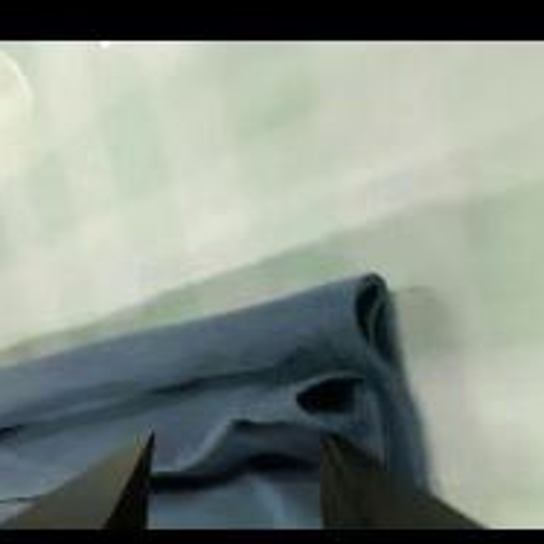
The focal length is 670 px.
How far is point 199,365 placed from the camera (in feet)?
0.825

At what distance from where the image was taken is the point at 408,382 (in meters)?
0.206

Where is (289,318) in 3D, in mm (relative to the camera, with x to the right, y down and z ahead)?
(6, 16, 228)

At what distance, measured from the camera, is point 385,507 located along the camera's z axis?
0.141 meters

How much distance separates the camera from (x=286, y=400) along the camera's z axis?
0.226 meters

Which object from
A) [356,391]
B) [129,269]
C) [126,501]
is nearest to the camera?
[126,501]

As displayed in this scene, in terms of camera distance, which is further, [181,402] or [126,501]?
[181,402]

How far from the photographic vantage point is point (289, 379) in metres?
0.230

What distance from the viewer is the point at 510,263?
7.00 inches

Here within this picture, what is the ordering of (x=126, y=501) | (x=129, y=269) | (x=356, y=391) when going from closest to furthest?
1. (x=126, y=501)
2. (x=356, y=391)
3. (x=129, y=269)

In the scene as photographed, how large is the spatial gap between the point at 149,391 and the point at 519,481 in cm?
14.5

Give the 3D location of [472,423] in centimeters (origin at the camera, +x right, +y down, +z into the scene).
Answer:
(5.7, 4.3, 19.3)

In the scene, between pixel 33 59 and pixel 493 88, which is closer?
pixel 493 88

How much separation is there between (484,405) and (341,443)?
0.139ft

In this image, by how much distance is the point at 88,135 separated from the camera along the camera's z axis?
11.78 inches

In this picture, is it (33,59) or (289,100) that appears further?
(33,59)

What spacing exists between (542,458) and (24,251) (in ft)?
0.932

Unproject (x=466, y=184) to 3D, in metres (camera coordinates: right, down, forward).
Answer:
(0.052, -0.023, 0.183)

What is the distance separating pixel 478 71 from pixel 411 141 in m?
0.024

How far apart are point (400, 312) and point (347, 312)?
1.6cm

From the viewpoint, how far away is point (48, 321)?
14.14 inches

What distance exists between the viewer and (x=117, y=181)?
29.1cm

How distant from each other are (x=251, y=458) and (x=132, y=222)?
11.6 centimetres
